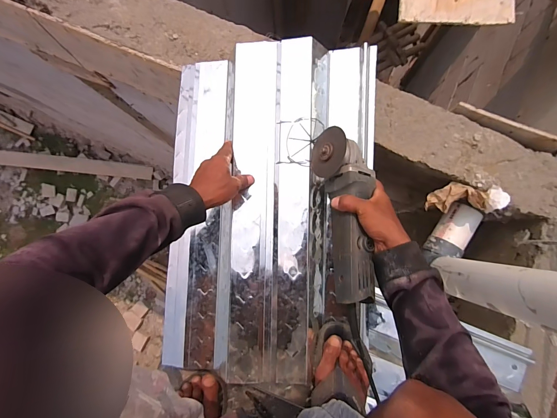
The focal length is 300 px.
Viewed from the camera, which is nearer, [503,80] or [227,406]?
[227,406]

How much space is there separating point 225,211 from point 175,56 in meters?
0.382

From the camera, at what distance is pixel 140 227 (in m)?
0.356

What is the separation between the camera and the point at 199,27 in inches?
26.23

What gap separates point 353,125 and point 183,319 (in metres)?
0.489

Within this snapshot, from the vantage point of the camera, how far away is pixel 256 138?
0.539 metres

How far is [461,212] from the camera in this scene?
0.692 metres

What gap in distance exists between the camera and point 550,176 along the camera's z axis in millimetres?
626

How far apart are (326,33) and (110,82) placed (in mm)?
2095

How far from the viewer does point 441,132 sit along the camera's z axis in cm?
63.6

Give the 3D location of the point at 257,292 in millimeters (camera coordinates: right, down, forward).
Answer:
(-36, 146, 523)

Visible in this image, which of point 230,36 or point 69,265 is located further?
point 230,36

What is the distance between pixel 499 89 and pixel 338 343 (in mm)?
1068

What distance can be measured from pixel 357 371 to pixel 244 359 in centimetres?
19.9

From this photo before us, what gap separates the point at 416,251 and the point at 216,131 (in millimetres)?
423

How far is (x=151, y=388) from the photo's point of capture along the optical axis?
342 mm

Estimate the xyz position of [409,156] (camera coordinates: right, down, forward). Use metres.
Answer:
(0.279, -0.111, 0.634)

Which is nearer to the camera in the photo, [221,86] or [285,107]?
[285,107]

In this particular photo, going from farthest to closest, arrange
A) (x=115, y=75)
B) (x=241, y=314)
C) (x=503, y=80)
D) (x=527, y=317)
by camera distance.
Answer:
(x=503, y=80)
(x=115, y=75)
(x=241, y=314)
(x=527, y=317)

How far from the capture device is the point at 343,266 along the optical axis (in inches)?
17.70

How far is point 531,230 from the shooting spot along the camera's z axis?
634 millimetres

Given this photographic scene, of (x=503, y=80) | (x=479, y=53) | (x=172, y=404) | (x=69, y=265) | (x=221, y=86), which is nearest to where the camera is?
(x=69, y=265)

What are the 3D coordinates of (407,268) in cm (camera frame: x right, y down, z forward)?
(17.6, 8.1, 40.6)
